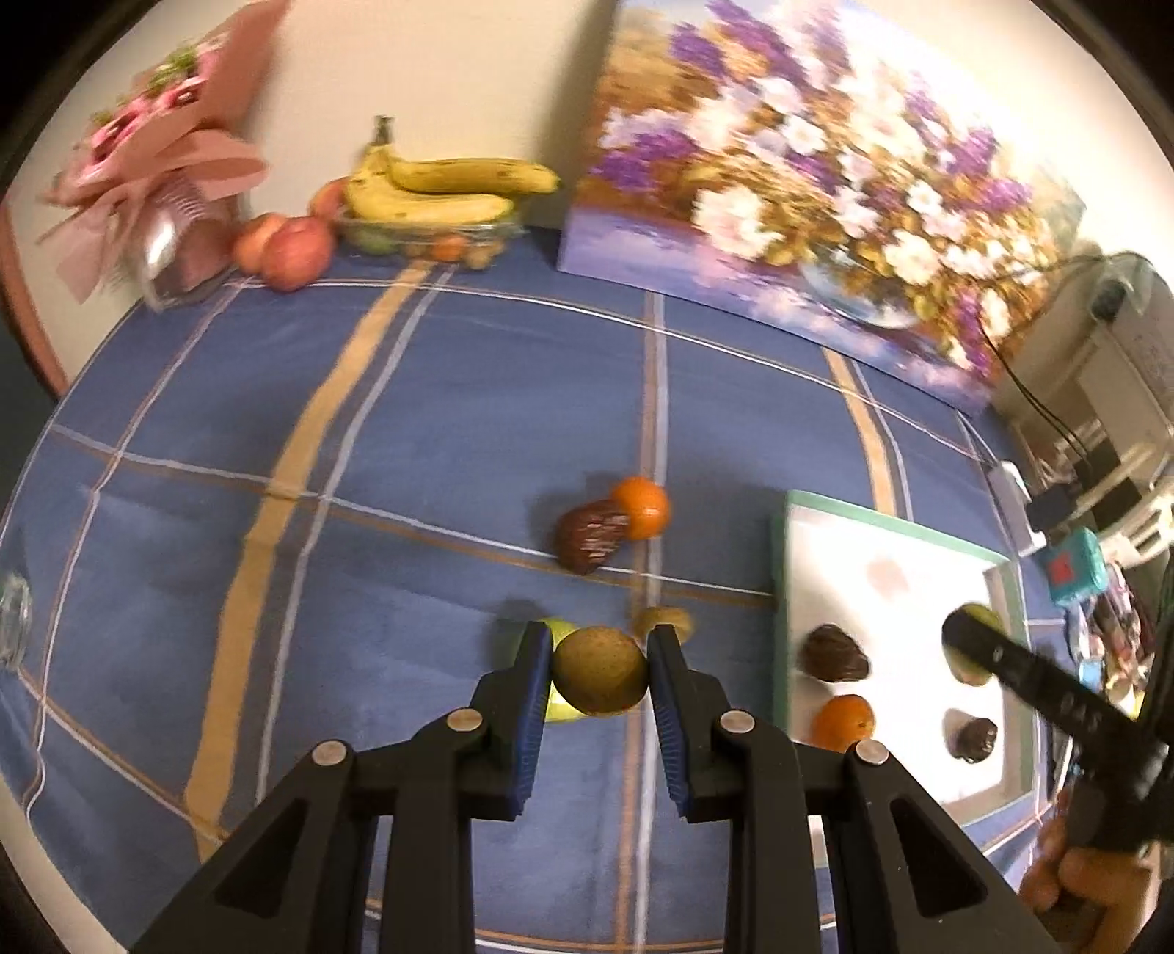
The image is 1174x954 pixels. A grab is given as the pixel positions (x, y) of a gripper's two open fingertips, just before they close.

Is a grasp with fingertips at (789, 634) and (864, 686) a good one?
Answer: Yes

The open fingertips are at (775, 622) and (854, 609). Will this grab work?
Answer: No

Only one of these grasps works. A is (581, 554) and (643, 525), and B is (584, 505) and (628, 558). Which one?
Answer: B

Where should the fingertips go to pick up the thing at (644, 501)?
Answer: [[580, 498], [635, 565]]

